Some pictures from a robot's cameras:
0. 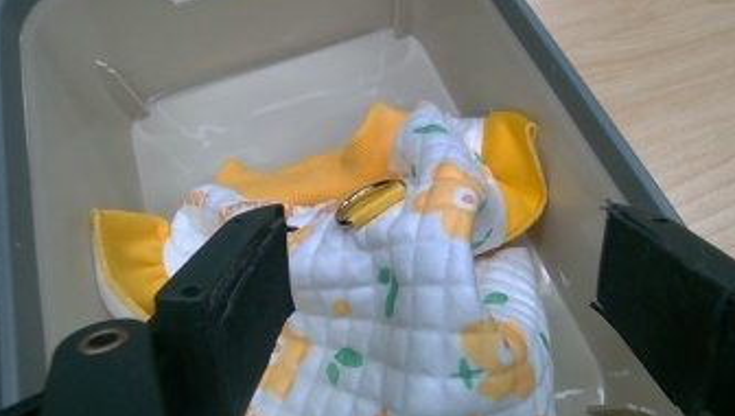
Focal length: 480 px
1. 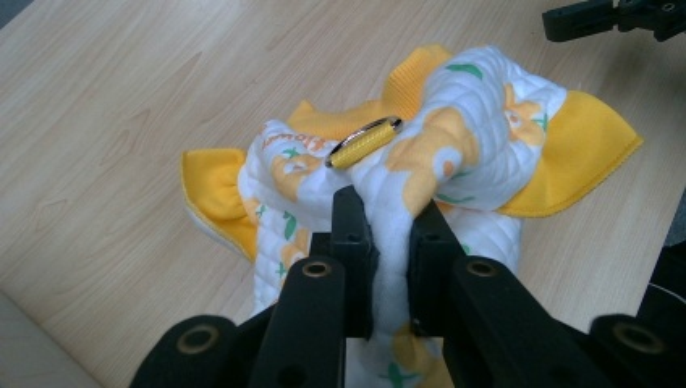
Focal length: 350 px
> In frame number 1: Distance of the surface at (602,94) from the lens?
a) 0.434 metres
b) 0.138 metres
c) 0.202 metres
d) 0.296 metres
d
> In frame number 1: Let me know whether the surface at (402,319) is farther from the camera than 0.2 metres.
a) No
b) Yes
a
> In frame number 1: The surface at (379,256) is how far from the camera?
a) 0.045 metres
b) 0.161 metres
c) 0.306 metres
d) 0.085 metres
d
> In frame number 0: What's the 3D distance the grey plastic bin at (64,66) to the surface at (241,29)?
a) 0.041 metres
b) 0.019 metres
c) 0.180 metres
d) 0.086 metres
d
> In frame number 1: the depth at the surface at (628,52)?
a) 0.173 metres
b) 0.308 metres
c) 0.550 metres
b
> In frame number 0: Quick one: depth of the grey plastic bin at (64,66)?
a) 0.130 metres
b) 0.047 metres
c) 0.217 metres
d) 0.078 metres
c
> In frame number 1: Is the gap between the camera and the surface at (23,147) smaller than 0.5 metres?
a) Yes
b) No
a
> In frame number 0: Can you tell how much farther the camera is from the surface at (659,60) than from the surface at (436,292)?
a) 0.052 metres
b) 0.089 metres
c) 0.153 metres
c
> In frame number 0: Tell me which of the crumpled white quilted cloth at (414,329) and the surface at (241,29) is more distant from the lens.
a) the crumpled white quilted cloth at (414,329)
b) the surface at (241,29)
b
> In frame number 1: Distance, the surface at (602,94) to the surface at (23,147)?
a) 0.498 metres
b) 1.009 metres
a
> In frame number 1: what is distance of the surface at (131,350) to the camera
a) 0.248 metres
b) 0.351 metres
a
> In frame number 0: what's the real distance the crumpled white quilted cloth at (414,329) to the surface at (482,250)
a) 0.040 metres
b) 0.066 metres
b
